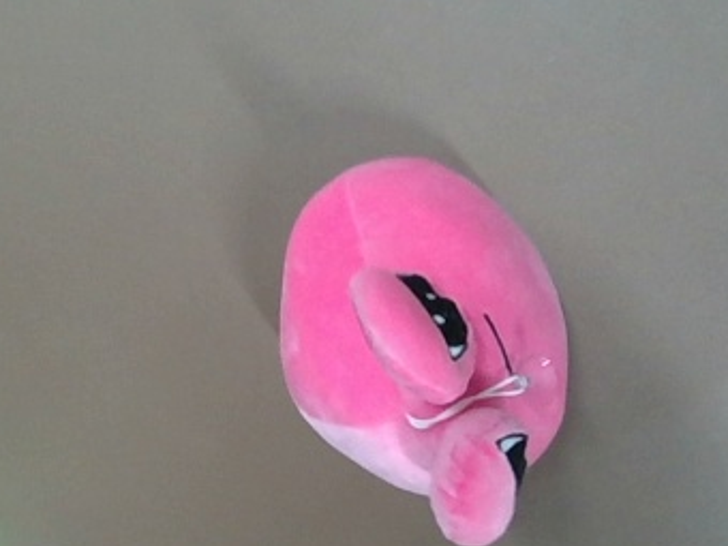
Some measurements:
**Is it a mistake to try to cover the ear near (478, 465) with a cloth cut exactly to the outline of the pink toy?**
no

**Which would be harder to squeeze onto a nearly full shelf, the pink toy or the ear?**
the pink toy

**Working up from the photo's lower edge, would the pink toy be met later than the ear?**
yes

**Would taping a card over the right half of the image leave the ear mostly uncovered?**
no

